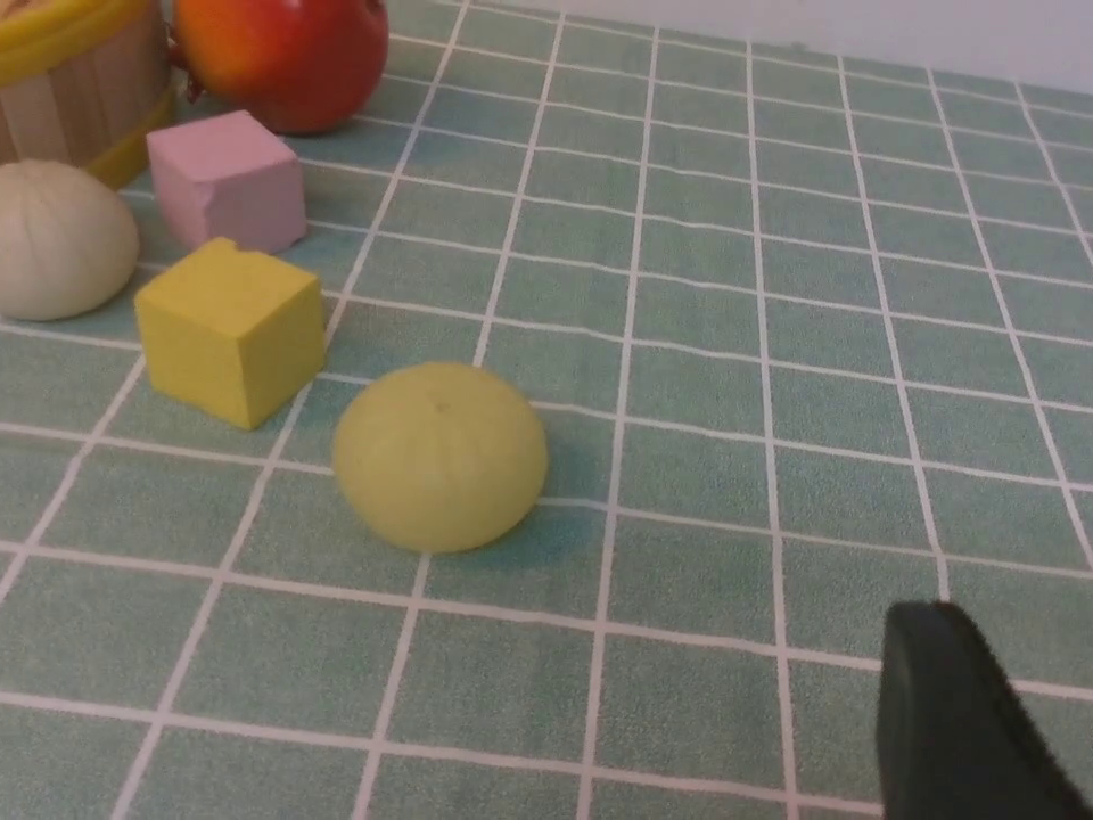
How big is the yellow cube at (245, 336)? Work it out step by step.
Physical span ≈ 5.4 cm
Opposite edges: (140, 291), (319, 369)
Span in pixels = √((319 − 140)² + (369 − 291)²) = 195 px
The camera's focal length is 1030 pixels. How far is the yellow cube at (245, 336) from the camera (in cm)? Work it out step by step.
Distance from the camera = focal length × physical span / span in pixels = 1030 × 5.4 / 195 = 28.5 cm
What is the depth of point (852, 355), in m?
0.365
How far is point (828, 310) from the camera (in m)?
0.383
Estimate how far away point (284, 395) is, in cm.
30.6
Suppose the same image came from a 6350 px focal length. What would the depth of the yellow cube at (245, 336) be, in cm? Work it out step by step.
Distance from the camera = focal length × physical span / span in pixels = 6350 × 5.4 / 195 = 175.8 cm
